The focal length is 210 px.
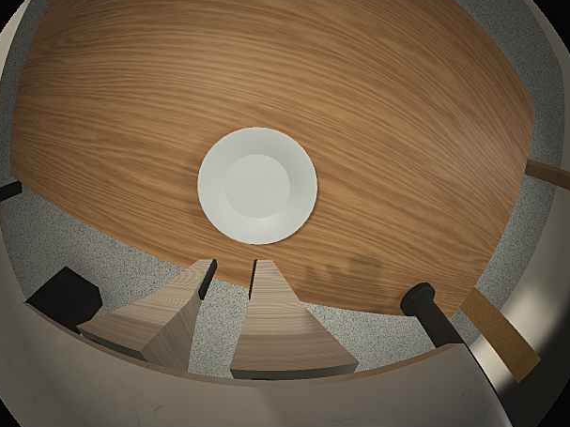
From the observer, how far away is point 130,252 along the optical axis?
1226 millimetres

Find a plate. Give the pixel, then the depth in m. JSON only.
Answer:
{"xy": [257, 186], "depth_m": 0.284}

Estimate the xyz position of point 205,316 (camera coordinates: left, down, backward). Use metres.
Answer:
(0.639, 0.832, -1.441)

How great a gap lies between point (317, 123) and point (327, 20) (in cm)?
17.2

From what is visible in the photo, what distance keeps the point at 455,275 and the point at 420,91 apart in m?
0.427

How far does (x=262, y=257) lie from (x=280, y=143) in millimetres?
178

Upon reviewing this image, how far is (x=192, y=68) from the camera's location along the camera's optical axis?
224mm

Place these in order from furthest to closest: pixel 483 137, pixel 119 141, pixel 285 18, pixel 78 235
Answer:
pixel 78 235
pixel 483 137
pixel 119 141
pixel 285 18

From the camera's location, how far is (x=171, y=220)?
29.8 centimetres

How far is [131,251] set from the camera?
4.006 ft

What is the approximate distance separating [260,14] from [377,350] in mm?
2568

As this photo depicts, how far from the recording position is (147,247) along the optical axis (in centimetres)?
31.2

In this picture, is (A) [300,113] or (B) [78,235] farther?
(B) [78,235]

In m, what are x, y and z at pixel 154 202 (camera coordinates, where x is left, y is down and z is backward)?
(0.208, -0.019, -0.286)

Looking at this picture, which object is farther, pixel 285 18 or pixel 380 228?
pixel 380 228

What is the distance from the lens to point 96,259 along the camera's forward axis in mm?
1238

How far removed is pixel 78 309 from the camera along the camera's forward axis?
1.010 metres

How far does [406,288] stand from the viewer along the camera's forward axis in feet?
1.221
